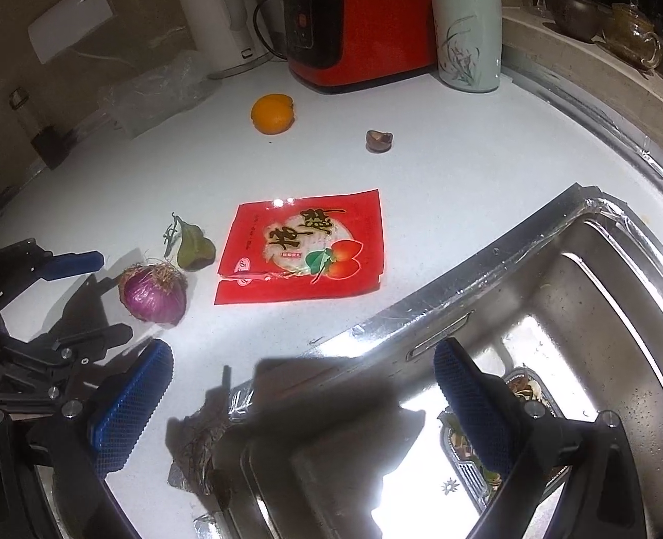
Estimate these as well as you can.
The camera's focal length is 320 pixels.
### What is the distance between the camera and the orange peel at (272, 113)?
about 0.319m

### What is the distance between the camera and the nut shell at (378, 138)?
about 0.266m

### What is the distance between the camera and the point at (324, 487)?
about 0.248m

### What is the distance between the camera and the point at (530, 192)?
about 0.221m

### What is the distance between the camera and the red snack wrapper at (303, 249)?
about 0.223m

### What is the distance between the camera and the green leaf at (194, 249)?
about 0.242m

### Estimate the depth separation of the point at (58, 237) relative to the point at (488, 169).
about 0.070m

